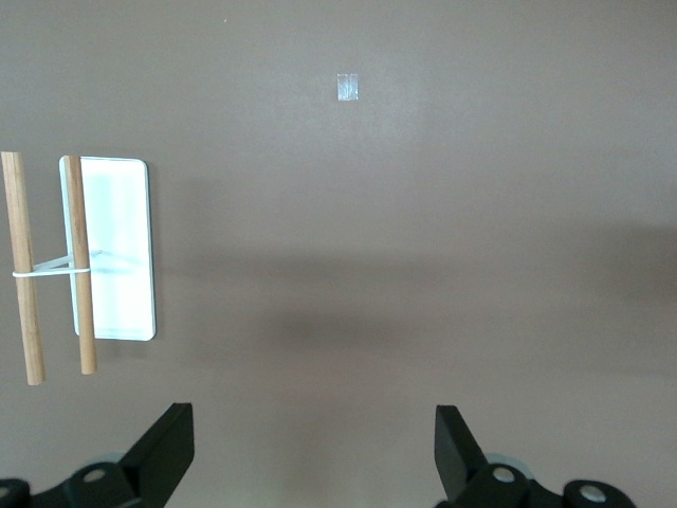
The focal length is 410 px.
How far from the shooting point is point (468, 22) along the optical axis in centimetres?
47.7

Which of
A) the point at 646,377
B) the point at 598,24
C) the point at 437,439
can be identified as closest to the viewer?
the point at 437,439

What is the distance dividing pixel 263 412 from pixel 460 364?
287mm

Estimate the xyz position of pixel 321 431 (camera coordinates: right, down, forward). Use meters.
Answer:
(-0.030, 0.250, 0.591)

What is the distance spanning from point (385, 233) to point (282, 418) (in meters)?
0.303

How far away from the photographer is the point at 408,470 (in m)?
0.604

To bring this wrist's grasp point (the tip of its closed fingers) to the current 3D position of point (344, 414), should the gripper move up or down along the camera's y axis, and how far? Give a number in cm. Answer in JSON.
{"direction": "down", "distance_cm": 16.1}

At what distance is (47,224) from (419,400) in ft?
1.819

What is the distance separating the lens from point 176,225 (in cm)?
53.0

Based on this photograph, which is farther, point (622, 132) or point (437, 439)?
point (622, 132)

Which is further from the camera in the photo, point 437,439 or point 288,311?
point 288,311

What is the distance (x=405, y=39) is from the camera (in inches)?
18.97

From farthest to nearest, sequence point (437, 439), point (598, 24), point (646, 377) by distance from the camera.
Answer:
point (646, 377), point (598, 24), point (437, 439)

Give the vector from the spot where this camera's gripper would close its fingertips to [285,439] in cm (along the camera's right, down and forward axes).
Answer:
(-7.2, 20.2, 43.1)

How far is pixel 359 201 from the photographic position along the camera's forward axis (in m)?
0.522

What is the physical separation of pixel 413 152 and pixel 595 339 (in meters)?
0.358

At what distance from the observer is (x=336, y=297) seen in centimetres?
54.9

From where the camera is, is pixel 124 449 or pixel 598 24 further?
pixel 124 449

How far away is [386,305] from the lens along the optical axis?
55.1 cm

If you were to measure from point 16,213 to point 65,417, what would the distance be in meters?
0.348

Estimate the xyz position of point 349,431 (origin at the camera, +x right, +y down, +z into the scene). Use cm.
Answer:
(1.1, 25.0, 59.1)

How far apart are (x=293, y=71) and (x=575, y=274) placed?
17.54 inches

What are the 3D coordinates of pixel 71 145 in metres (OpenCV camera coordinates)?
(-0.340, -0.142, 0.510)

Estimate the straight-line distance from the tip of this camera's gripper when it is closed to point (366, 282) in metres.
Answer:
0.384

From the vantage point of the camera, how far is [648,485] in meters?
0.604

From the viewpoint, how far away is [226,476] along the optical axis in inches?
23.98

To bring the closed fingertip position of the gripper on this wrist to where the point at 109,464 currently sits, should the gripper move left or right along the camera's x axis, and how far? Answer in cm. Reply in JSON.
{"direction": "left", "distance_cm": 5.2}
